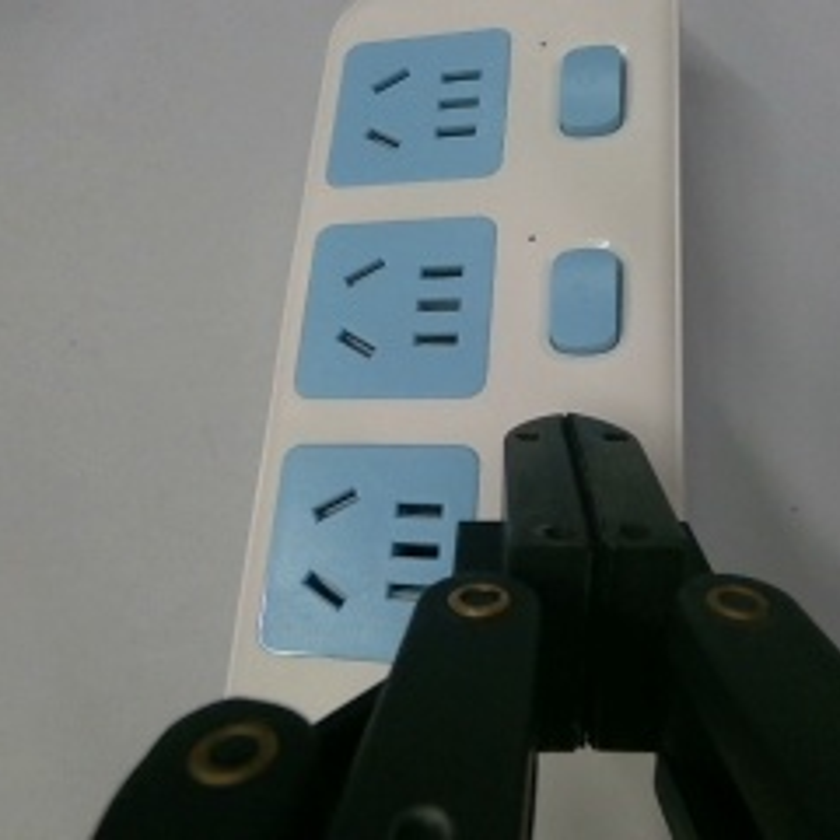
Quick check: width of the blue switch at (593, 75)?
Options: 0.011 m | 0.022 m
0.011 m
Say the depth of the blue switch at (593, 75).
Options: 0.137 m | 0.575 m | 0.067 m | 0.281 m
0.137 m
